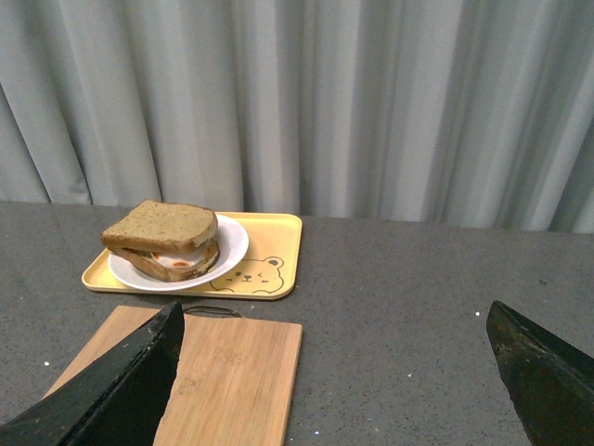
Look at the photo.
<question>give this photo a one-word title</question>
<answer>sandwich</answer>
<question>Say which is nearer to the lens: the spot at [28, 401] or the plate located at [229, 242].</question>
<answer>The spot at [28, 401]</answer>
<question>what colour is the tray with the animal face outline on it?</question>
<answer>pale yellow</answer>
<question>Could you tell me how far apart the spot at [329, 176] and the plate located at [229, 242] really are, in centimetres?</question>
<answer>23.8 cm</answer>
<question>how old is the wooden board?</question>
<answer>can't tell from the photo</answer>
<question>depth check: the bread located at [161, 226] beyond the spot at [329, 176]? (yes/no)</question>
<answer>No</answer>
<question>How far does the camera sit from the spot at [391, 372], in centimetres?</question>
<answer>40.3 cm</answer>
